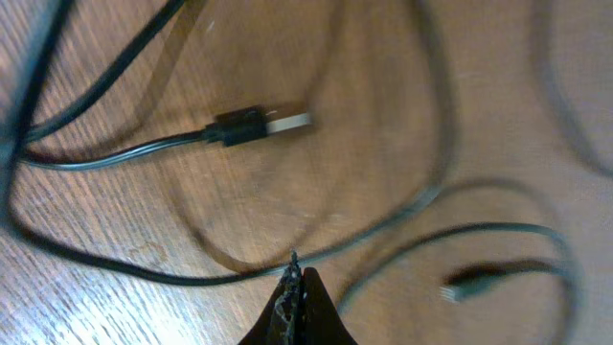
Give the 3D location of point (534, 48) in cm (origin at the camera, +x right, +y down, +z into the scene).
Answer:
(11.1, -6.1, 15.0)

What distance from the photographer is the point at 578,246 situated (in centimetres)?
20.9

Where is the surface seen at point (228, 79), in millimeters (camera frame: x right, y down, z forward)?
(-27, -33, 108)

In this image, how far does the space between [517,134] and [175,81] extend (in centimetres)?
16.5

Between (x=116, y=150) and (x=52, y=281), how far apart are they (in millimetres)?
51

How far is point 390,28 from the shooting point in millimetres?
122

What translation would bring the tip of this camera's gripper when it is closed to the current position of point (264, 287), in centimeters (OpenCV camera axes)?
(-1.7, 1.6, 4.0)

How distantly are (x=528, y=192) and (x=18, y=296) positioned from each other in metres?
0.238

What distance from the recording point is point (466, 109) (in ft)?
0.479

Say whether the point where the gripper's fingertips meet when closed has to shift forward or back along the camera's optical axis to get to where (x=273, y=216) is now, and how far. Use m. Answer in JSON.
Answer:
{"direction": "forward", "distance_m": 0.032}

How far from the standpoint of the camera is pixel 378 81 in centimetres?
12.7

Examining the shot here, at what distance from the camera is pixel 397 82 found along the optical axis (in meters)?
0.130

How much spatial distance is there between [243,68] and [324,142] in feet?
0.137

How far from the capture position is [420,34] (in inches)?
5.02

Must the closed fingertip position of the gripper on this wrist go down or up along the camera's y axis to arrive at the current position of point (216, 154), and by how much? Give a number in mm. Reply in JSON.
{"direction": "up", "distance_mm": 40}

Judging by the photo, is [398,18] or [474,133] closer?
[398,18]

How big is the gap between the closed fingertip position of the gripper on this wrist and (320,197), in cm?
4.4

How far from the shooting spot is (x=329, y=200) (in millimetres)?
134

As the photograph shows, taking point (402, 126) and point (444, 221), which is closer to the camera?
point (402, 126)

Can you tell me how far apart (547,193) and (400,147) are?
0.367ft

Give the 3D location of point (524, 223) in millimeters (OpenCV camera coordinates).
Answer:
(129, 30, 183)

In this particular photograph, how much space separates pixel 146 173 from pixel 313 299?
0.241ft

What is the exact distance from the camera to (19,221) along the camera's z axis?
0.099 m

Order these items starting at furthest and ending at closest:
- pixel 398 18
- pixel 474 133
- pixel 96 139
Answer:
pixel 474 133 → pixel 398 18 → pixel 96 139

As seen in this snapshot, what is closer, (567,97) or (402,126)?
(402,126)

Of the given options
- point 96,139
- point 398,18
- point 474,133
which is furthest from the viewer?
point 474,133

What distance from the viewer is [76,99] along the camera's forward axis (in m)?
0.095
